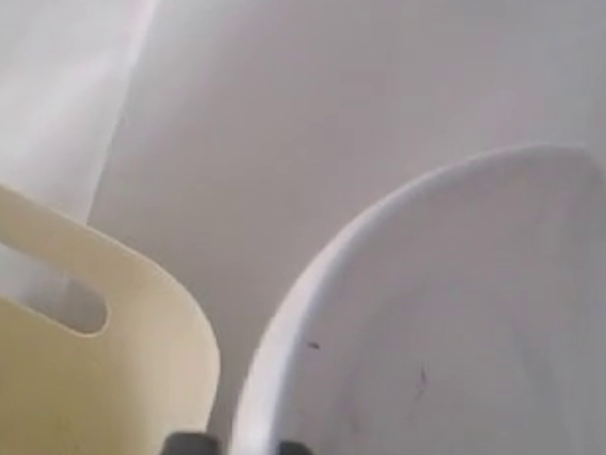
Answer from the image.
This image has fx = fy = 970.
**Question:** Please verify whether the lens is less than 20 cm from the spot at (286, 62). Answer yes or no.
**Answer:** No

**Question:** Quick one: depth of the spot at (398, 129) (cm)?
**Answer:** 40.9 cm

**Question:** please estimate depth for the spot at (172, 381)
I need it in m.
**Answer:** 0.371 m

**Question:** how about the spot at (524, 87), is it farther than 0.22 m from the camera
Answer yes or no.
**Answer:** Yes

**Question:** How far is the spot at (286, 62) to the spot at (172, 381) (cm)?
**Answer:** 14.0 cm

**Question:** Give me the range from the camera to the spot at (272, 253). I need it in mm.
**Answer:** 461 mm

